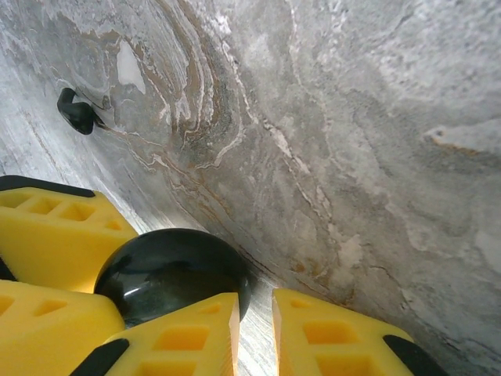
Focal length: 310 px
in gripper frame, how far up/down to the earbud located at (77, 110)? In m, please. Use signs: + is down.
-0.04
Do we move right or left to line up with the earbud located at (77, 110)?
left
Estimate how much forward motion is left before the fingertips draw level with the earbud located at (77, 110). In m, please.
0.08
